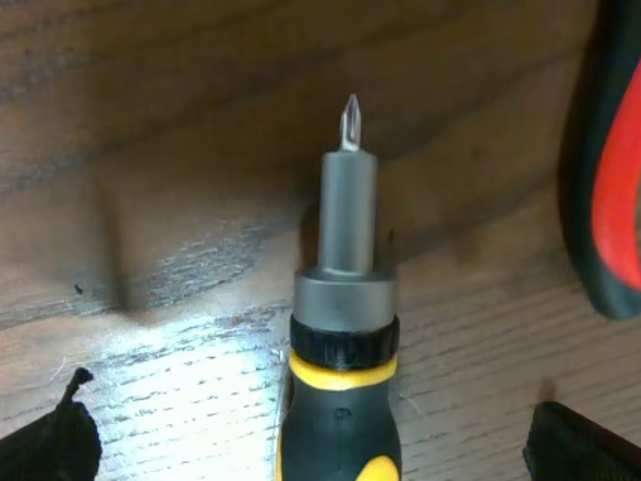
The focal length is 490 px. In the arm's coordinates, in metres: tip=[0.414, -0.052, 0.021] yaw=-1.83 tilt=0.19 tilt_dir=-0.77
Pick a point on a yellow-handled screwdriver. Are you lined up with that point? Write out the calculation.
Yellow-handled screwdriver: at (337, 451)
Spot straight below the gripper: (303, 416)
Gap right in the image ≈ 0.007 m
Gap up in the image ≈ -0.007 m
Image right, in the arm's axes = (cos(yaw), sin(yaw)) = (cos(-1.83), sin(-1.83)) = (-0.256, -0.967)
Image up, in the arm's axes = (-sin(yaw), cos(yaw)) = (0.967, -0.256)
Move = gap right · image right + gap up · image up = 0.007 · (-0.256, -0.967) + (-0.007) · (0.967, -0.256) = (-0.009, -0.005) m
New position = tip + move = (0.414, -0.052) + (-0.009, -0.005) = (0.405, -0.057) m
Distance to move = √((-0.009)² + (-0.005)²) = 0.010 m
Lined up (within 0.02 m)? 0.010 < 0.02, so yes
